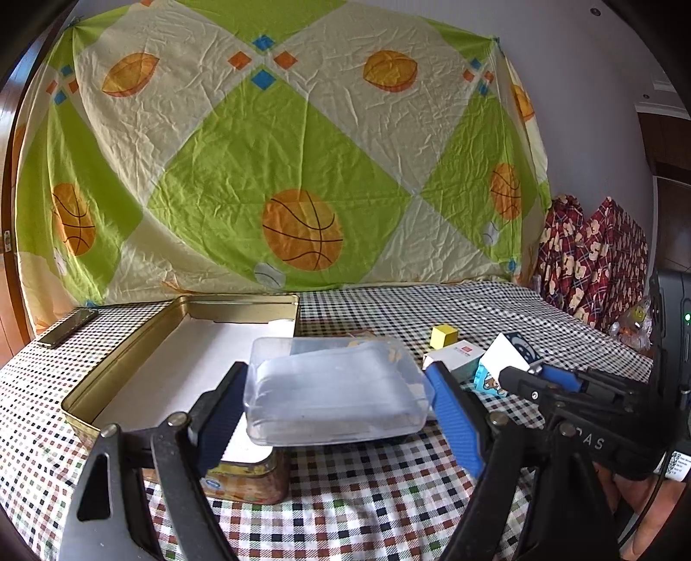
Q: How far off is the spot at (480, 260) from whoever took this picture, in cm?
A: Depth: 61.4 cm.
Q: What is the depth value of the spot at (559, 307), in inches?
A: Maybe 24.2 in.
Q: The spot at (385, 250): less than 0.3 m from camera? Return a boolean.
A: False
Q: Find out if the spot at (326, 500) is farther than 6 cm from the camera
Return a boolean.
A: True
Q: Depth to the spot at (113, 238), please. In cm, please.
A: About 37.9 cm from the camera.
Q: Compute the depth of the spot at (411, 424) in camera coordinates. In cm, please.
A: Its depth is about 9.9 cm.
